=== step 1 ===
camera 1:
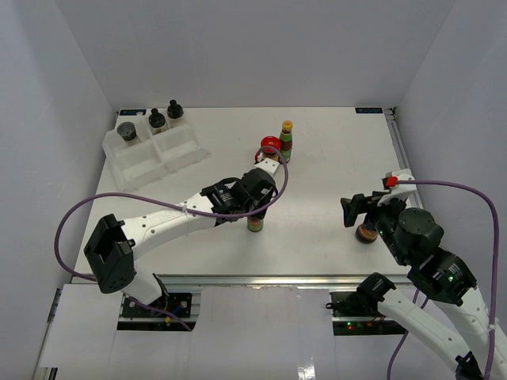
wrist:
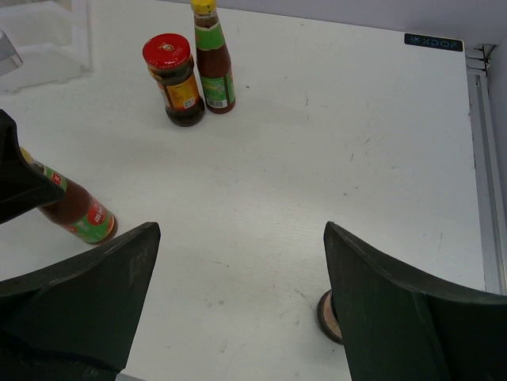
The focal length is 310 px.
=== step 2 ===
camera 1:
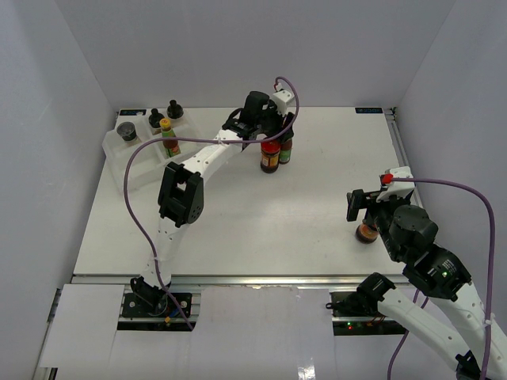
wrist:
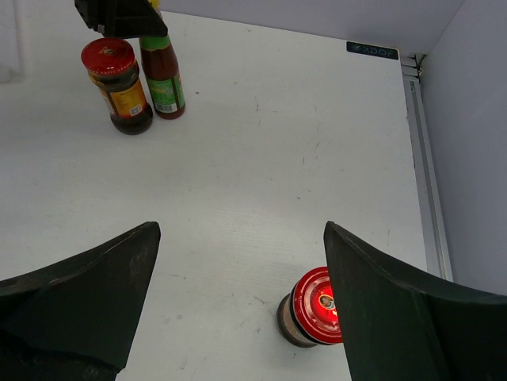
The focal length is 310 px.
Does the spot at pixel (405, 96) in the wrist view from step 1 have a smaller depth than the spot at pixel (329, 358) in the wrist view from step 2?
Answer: nope
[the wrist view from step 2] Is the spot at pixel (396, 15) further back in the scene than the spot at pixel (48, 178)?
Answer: yep
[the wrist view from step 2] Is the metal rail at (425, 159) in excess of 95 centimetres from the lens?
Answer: nope
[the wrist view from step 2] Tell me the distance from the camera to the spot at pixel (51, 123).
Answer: 50.6 centimetres
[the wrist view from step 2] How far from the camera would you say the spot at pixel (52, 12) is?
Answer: 62.9 centimetres
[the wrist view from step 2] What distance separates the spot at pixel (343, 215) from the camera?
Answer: 46.7 centimetres
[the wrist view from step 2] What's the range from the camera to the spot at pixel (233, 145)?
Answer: 51.2 centimetres
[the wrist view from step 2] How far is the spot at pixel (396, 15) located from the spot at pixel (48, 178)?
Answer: 69.0 centimetres
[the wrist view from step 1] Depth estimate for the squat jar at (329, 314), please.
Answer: 33.8 centimetres
